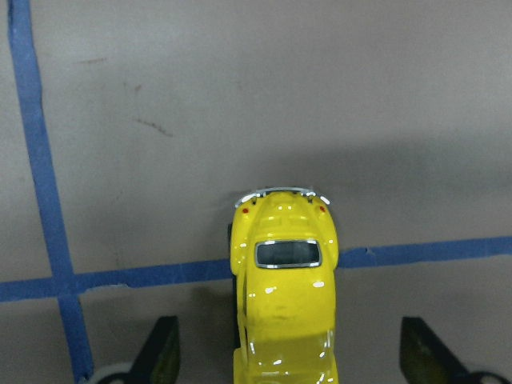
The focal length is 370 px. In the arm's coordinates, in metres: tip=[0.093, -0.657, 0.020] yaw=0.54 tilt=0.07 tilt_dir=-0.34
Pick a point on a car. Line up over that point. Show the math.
Car: pixel (283, 250)
Where the gripper would land: (286, 326)
Gap right in the image ≈ -0.003 m
Gap up in the image ≈ 0.037 m
Image right, in the arm's axes = (cos(yaw), sin(yaw)) = (cos(0.54), sin(0.54)) = (0.858, 0.514)
Image up, in the arm's axes = (-sin(yaw), cos(yaw)) = (-0.514, 0.858)
Move = gap right × image right + gap up × image up = -0.003 × (0.858, 0.514) + 0.037 × (-0.514, 0.858) = (-0.022, 0.030) m
New position = tip + move = (0.093, -0.657) + (-0.022, 0.030) = (0.071, -0.627) m
Length of the move = √((-0.022)² + 0.030²) = 0.037 m
Lined up already (within 0.02 m)? 0.037 ≥ 0.02, so no
